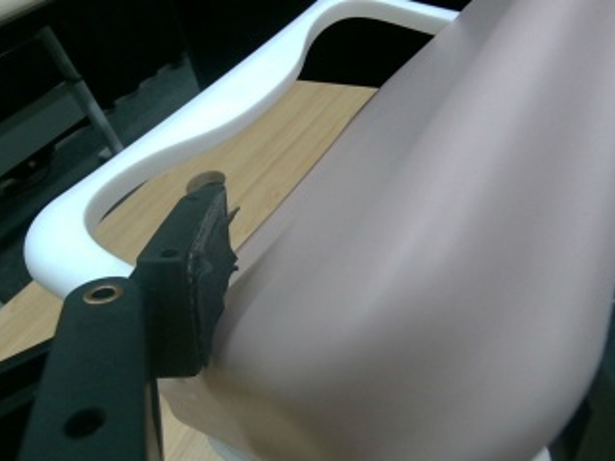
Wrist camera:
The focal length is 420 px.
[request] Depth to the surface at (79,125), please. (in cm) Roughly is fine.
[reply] About 213cm.
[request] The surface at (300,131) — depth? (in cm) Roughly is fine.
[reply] About 54cm.
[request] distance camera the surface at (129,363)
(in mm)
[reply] About 60mm.
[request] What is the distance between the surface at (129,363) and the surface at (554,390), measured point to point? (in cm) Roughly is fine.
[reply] About 6cm.
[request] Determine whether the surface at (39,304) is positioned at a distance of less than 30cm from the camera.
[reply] Nope.
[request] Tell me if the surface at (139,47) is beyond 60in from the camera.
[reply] Yep.
